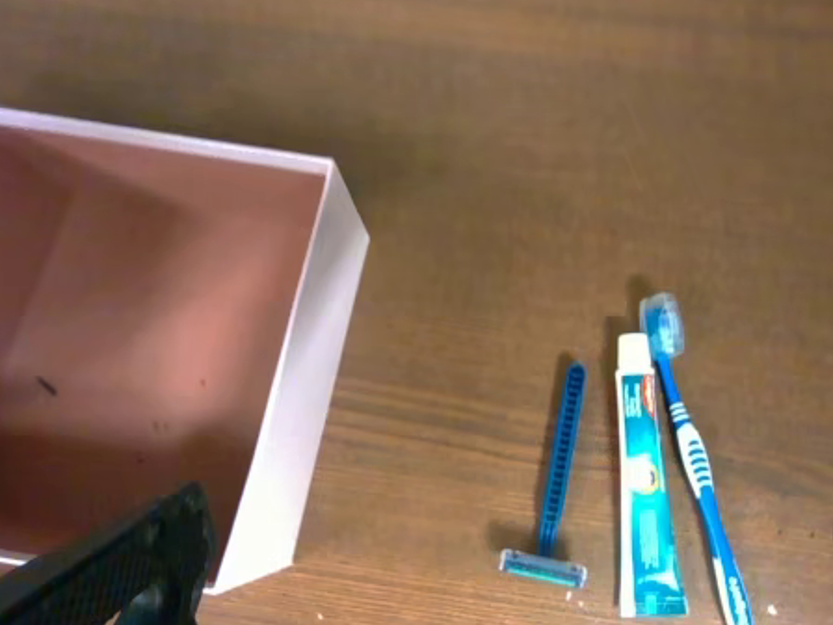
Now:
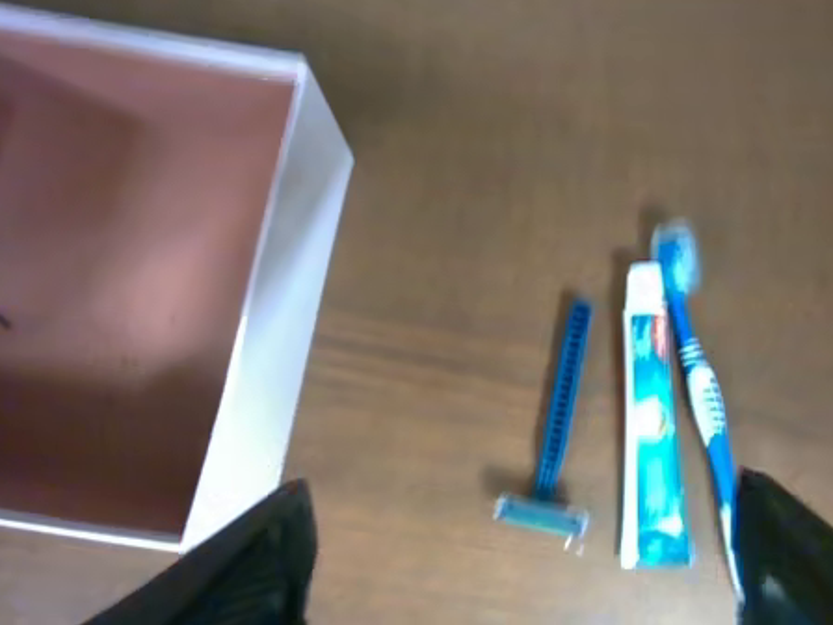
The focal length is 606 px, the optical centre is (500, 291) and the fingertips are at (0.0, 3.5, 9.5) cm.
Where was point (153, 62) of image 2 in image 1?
[197, 160]
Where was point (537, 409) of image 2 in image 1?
[538, 467]
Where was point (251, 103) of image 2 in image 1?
[282, 192]
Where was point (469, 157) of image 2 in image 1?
[473, 233]
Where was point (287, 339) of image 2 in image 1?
[308, 403]
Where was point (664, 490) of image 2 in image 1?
[658, 542]
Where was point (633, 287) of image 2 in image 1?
[623, 351]
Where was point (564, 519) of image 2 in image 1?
[565, 571]
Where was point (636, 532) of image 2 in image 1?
[634, 583]
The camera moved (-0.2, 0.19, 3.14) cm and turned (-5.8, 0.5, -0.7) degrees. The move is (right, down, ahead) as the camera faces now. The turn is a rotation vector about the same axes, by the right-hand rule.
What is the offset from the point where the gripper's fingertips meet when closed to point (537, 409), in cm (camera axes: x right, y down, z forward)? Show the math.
In image 1: (538, 467)
Lens distortion: small
With the camera's turn undone = (538, 467) rotated by (5.8, -0.5, 0.7) degrees = (530, 403)
Parallax in x = 530 - 537 = -7 px, too small to triangulate
Estimated depth ≈ 31.1 cm
Right of the camera = (x - centre x) · depth / focal length = (537 - 500) · 31.1 / 606 = 1.9 cm
Down from the camera = (y - centre y) · depth / focal length = (409 - 291) · 31.1 / 606 = 6.1 cm
From the fingertips = (right, down, depth) - fingertips = (1.9, 6.1, 31.1) - (0.0, 3.5, 9.5) = (1.9, 2.6, 21.6) cm
Would closing now pinch that exact spot? no
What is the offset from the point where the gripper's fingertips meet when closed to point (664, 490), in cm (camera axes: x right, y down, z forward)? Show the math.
In image 1: (658, 542)
Lens distortion: small
With the camera's turn undone = (658, 542) rotated by (5.8, -0.5, 0.7) degrees = (644, 474)
Parallax in x = 644 - 664 = -20 px
Pixels from centre = 644 - 500 = 144 px
Depth = (focal length · move right - pixels from centre · move ahead) / parallax = (606 · (-0.2) - 144 · 3.14) / (-20) = (-121.2 - 452.16) / (-20) = -573.36 / (-20) = 28.7 cm
Right of the camera = (x - centre x) · depth / focal length = (664 - 500) · 28.7 / 606 = 7.8 cm
Down from the camera = (y - centre y) · depth / focal length = (490 - 291) · 28.7 / 606 = 9.4 cm
From the fingertips = (right, down, depth) - fingertips = (7.8, 9.4, 28.7) - (0.0, 3.5, 9.5) = (7.8, 5.9, 19.2) cm
Would closing now pinch that exact spot? no
